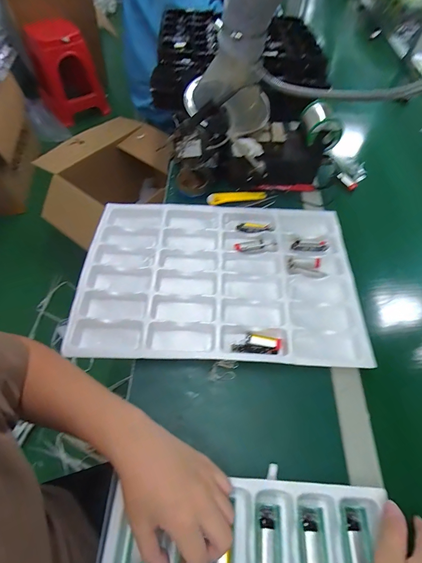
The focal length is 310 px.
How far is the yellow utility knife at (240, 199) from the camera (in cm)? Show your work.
Opposite edges: (206, 199), (267, 196)
Actual size across the view ≈ 12.7 cm
Size in the image = √((267 − 206)² + (199 − 196)²) = 61 px
Depth = focal length × actual size ÷ size in the image = 310 × 12.7 ÷ 61 = 64.5 cm
